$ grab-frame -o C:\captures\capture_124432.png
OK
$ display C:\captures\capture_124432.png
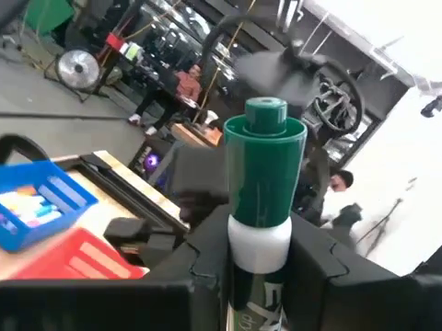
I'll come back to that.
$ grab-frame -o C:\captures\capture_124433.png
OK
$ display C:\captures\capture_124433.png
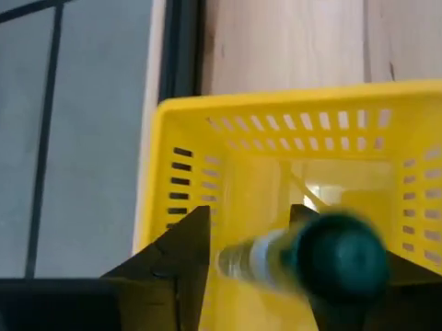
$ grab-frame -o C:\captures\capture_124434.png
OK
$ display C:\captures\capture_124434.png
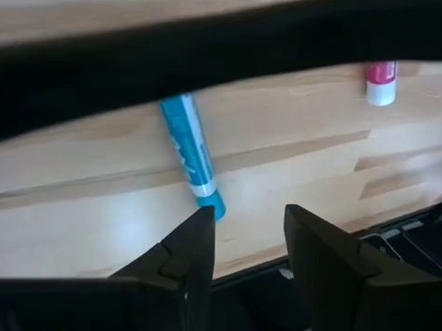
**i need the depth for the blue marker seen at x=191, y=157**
16.8 cm.

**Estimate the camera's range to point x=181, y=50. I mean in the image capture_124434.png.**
14.2 cm.

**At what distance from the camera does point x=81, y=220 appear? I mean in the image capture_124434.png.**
18.1 cm.

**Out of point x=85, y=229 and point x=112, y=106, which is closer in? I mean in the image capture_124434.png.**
Point x=112, y=106.

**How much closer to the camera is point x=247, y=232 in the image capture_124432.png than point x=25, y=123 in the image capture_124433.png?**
162.5 cm.

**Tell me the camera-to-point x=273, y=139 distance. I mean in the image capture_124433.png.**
14.1 cm.

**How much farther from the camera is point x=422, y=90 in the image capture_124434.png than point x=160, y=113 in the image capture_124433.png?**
10.6 cm.

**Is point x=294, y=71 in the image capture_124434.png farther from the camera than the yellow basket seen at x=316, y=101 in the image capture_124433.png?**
Yes.

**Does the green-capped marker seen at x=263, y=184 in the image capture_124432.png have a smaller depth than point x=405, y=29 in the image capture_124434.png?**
Yes.

